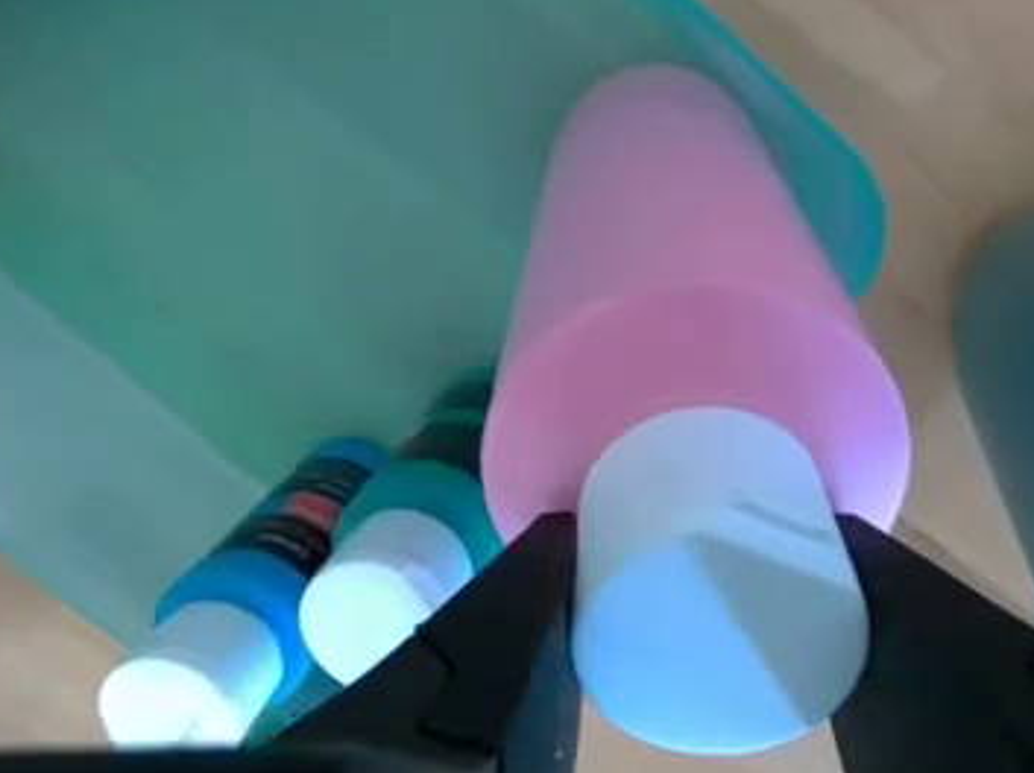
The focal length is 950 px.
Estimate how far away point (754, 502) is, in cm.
8.5
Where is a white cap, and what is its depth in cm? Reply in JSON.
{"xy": [719, 610], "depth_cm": 8.3}
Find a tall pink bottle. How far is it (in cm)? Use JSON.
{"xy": [698, 420], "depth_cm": 9.6}
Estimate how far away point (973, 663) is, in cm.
7.0
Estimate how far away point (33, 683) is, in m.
0.303
